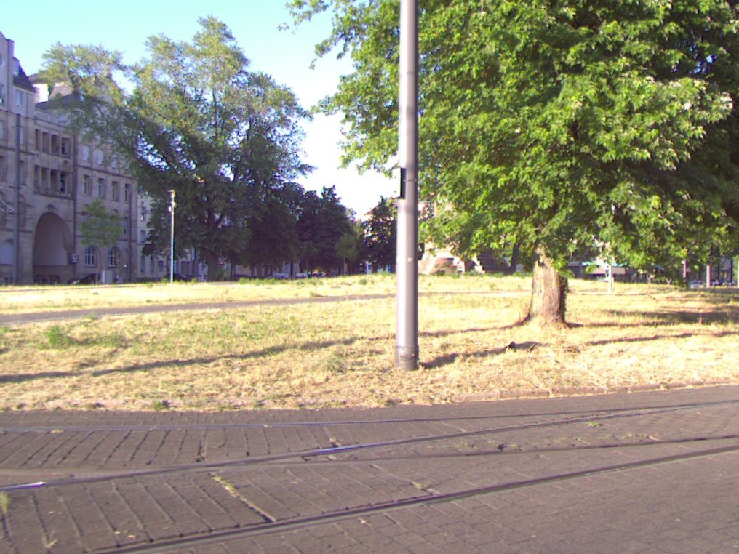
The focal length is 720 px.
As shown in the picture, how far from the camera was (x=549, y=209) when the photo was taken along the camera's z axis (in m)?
13.6

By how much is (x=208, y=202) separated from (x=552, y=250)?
49.1m

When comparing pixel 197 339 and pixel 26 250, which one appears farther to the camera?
pixel 26 250

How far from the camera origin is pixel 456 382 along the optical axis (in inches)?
338

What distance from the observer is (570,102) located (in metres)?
9.66

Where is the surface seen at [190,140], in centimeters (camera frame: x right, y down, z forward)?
(-1426, -1046, 5655)

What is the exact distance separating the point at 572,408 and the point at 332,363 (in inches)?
118

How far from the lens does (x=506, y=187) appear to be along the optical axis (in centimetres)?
1331

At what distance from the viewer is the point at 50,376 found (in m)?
8.34

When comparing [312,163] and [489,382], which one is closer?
[489,382]

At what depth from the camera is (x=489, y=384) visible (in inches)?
339

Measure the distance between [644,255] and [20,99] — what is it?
7726cm

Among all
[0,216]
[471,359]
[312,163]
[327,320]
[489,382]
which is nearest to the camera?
[489,382]

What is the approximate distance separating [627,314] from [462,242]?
6.31 meters

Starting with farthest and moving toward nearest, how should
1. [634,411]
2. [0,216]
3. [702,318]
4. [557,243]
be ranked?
[0,216] > [702,318] > [557,243] > [634,411]

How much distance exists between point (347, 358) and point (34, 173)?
3073 inches

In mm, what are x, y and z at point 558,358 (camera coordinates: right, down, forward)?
(2649, 1092, 10149)

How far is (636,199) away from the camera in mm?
10800

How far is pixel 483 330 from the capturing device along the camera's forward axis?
41.5 feet

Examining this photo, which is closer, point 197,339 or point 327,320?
point 197,339

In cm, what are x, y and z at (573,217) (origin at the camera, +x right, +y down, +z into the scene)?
(338, -95, 1197)

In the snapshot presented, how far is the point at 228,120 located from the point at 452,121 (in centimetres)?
5013

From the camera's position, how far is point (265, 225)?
65.4 metres
